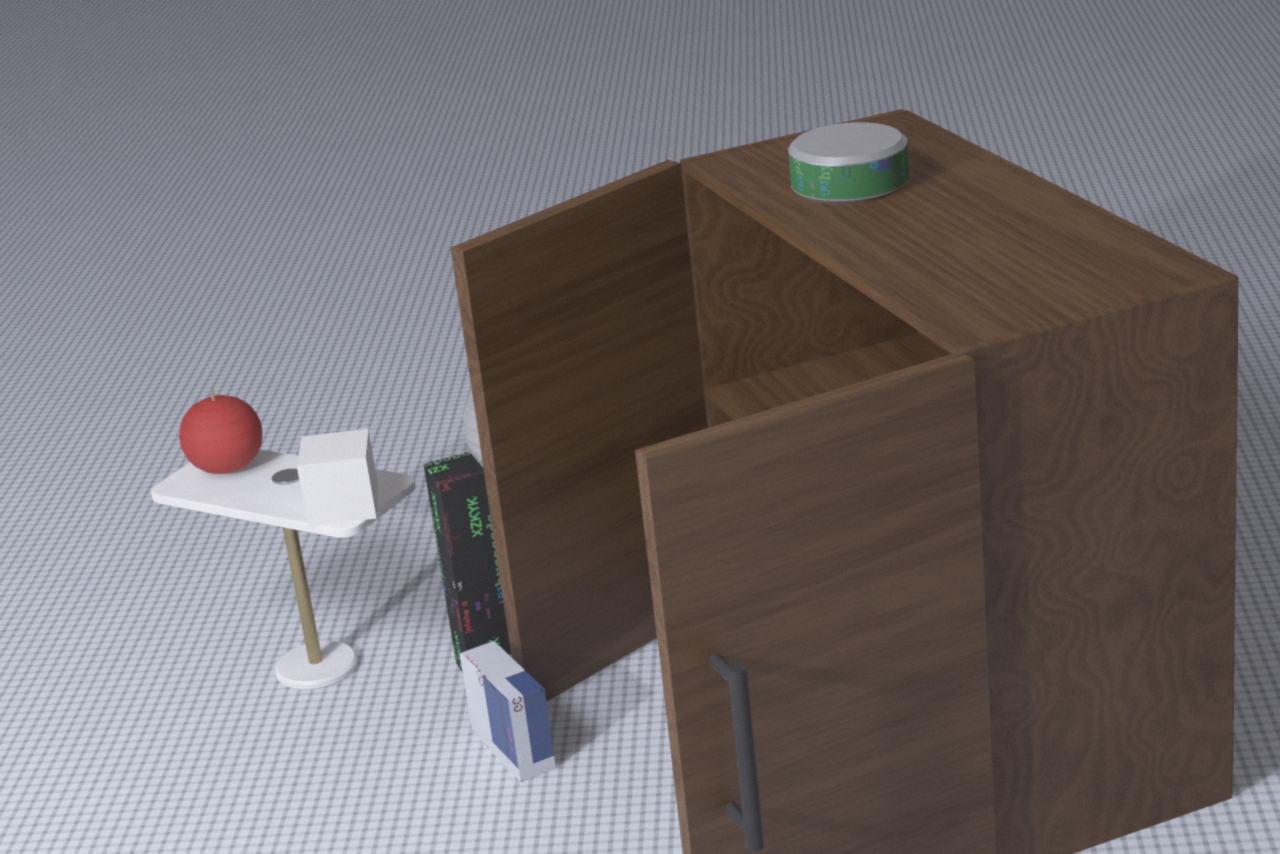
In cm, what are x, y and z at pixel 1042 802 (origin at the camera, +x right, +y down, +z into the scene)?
(26.7, 24.9, 146.6)

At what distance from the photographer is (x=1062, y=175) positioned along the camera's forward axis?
270.5 cm

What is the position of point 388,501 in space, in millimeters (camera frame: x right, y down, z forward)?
(-193, 57, 1701)

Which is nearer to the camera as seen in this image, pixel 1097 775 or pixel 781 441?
pixel 781 441

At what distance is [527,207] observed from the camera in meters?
2.806

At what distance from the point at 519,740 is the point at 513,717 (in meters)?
0.021

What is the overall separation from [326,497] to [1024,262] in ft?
1.846

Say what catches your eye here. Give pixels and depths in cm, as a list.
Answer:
- can (849, 163): 154.6 cm

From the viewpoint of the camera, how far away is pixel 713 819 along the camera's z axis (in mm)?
1338

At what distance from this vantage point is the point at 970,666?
4.546 ft

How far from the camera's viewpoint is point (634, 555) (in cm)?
176.0

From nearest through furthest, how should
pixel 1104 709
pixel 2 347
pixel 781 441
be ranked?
pixel 781 441 < pixel 1104 709 < pixel 2 347

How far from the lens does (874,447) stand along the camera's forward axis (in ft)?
4.243

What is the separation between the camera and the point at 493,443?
1625mm

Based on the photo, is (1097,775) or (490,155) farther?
(490,155)

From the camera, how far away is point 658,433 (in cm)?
174.4

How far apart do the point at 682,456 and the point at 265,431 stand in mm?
1104

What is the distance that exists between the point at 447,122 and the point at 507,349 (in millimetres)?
1620
